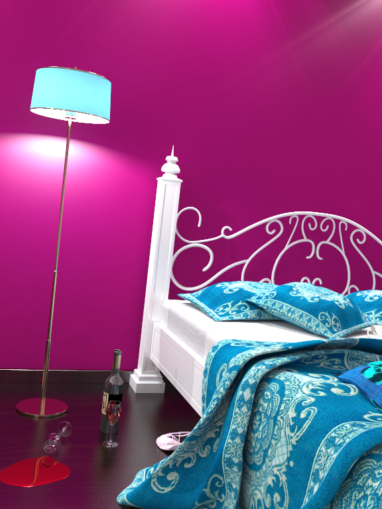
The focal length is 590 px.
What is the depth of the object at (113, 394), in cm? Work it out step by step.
Edge pixels: (118, 349), (108, 433)
Real size ~ 32.0 cm
Apparent size = sqrt((118 - 108)**2 + (433 - 349)**2) = 85 px
Distance = focal length * real size / apparent size = 590 * 32.0 / 85 = 222.1 cm
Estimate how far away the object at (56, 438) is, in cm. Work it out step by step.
Edge pixels: (70, 424), (45, 452)
Real size ~ 13.0 cm
Apparent size = sqrt((70 - 45)**2 + (452 - 424)**2) = 38 px
Distance = focal length * real size / apparent size = 590 * 13.0 / 38 = 201.8 cm
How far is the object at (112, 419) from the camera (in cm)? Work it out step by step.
Edge pixels: (114, 400), (109, 448)
Real size ~ 17.0 cm
Apparent size = sqrt((114 - 109)**2 + (448 - 400)**2) = 48 px
Distance = focal length * real size / apparent size = 590 * 17.0 / 48 = 209.0 cm
